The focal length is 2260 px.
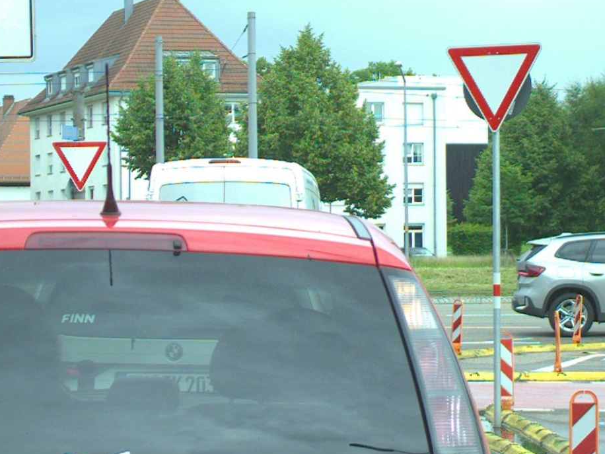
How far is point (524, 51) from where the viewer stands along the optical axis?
1919 centimetres

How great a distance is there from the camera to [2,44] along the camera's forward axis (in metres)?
23.2

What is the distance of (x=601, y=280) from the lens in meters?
35.5

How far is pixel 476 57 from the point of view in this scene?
19.3 m

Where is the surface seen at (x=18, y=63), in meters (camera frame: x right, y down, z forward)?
(-2.92, -1.66, 23.22)

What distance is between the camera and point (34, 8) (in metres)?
23.3

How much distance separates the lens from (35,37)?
23.3m

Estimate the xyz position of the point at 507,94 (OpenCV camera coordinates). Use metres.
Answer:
(1.74, -1.11, 19.25)

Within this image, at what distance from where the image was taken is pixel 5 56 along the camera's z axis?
912 inches

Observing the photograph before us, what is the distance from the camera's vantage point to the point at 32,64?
23273 mm

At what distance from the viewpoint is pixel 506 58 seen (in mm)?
19241
